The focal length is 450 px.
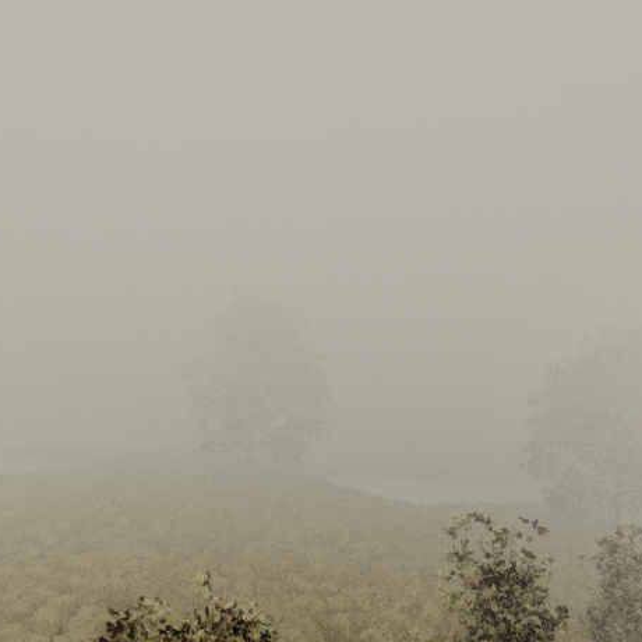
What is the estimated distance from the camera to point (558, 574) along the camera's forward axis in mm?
19292

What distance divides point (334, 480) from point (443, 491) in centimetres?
1273

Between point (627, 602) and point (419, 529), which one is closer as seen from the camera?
point (627, 602)

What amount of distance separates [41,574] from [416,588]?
11.7 meters

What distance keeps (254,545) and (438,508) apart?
18528mm

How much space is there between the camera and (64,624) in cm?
962

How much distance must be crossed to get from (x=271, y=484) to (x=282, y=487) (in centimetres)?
97

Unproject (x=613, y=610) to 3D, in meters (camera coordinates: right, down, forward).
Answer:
(8.26, 8.33, 12.45)

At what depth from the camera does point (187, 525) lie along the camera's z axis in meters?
20.4

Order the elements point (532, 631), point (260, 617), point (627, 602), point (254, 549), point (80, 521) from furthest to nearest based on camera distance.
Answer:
point (80, 521)
point (254, 549)
point (627, 602)
point (532, 631)
point (260, 617)

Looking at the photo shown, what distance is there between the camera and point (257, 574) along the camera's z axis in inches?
589

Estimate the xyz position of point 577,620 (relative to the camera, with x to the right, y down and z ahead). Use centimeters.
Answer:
(825, 981, 1410)

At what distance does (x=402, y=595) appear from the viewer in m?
13.7

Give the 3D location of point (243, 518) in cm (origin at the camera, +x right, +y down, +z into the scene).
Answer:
(-411, 1052, 2224)

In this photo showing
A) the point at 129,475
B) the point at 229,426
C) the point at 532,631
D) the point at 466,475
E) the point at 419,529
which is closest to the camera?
the point at 532,631

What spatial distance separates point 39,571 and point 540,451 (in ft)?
113

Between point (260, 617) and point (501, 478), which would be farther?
point (501, 478)

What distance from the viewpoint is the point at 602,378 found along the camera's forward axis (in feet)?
113

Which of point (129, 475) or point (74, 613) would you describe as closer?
point (74, 613)

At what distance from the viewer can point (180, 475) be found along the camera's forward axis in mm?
34736
